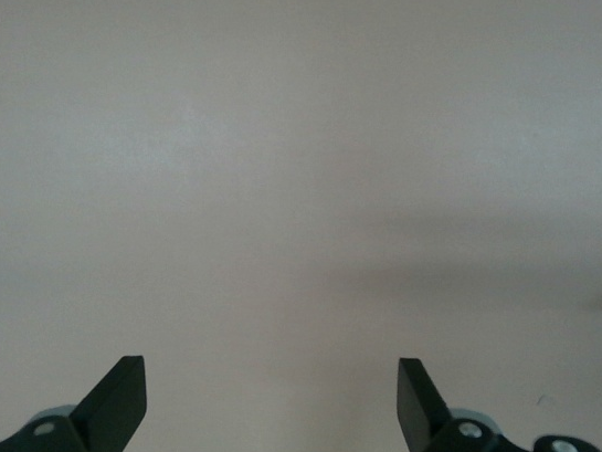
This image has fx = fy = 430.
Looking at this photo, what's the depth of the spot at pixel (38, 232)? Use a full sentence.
The spot at pixel (38, 232) has a depth from the camera of 63.3 cm.
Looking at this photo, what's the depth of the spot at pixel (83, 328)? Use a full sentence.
The spot at pixel (83, 328) has a depth from the camera of 65.0 cm.
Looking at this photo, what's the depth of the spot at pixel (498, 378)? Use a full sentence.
The spot at pixel (498, 378) has a depth from the camera of 65.7 cm.
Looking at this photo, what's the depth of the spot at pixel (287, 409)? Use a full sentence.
The spot at pixel (287, 409) has a depth from the camera of 66.4 cm.
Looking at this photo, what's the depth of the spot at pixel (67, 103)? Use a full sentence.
The spot at pixel (67, 103) has a depth from the camera of 61.0 cm.
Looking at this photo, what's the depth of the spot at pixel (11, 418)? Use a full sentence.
The spot at pixel (11, 418) has a depth from the camera of 66.7 cm.
